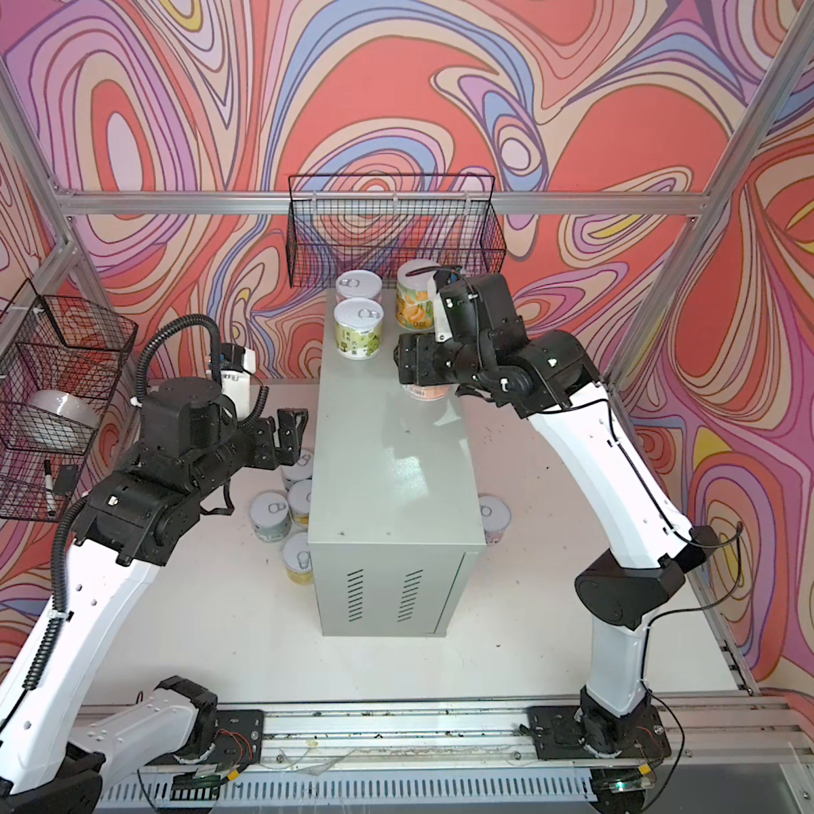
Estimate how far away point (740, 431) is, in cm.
86.7
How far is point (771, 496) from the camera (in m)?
0.80
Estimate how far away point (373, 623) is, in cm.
78.7
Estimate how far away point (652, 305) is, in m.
1.10
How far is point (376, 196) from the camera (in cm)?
91.3
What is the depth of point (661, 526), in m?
0.47
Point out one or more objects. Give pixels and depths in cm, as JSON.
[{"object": "green labelled can", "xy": [359, 320], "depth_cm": 75.2}, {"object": "pink labelled can", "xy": [357, 283], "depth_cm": 80.7}, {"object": "grey metal cabinet counter", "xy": [397, 530], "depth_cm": 58.8}, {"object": "white tape roll", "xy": [74, 410], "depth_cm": 74.4}, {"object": "teal can", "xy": [270, 511], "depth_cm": 93.4}, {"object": "aluminium base rail", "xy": [684, 737], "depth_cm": 68.0}]
